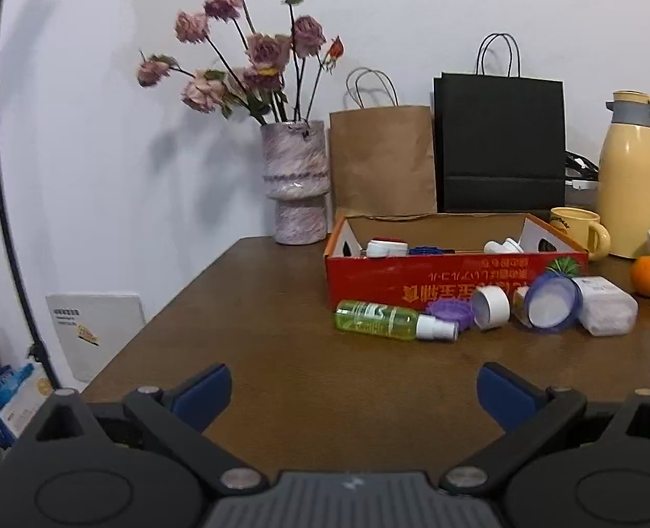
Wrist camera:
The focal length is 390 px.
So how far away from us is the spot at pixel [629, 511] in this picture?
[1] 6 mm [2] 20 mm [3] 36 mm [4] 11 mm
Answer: [3] 36 mm
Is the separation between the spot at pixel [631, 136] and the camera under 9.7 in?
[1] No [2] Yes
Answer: [1] No
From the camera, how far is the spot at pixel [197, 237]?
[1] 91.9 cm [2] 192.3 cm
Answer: [1] 91.9 cm
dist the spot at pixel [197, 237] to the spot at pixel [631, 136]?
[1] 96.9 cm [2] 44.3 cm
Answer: [1] 96.9 cm
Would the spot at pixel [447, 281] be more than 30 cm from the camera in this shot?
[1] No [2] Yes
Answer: [2] Yes
